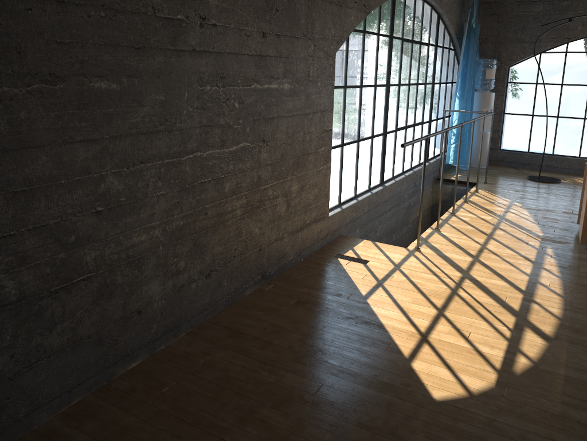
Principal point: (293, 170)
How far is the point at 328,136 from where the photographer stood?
3543 millimetres

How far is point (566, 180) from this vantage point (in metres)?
6.33

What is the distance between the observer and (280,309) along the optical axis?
8.93ft

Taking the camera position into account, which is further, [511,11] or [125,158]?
[511,11]

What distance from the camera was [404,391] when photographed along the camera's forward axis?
6.73 ft

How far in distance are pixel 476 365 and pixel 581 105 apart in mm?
20071

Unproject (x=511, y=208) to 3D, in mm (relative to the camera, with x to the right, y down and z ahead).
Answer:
(2112, 362, 4900)

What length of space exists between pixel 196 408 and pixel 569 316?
2.03 metres

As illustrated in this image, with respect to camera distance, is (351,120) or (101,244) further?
(351,120)

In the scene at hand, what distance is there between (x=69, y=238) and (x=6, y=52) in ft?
2.18

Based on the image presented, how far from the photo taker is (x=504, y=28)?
6.87 m

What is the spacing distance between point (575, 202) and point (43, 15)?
5233mm

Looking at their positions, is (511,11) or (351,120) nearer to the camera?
(511,11)

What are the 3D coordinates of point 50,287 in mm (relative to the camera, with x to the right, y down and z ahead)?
(-852, 406, 1772)

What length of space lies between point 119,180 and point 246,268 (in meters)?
1.09

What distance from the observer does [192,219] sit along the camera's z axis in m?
2.39

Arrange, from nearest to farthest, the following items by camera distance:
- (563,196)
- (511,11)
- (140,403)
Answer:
(140,403)
(563,196)
(511,11)

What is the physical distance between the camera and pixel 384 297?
2897mm

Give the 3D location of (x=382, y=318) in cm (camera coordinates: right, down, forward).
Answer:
(47, 77, 265)

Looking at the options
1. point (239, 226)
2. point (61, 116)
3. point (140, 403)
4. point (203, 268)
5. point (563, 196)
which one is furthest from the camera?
point (563, 196)

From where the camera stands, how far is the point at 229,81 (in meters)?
2.50

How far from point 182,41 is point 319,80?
4.28 feet

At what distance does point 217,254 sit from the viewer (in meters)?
2.59
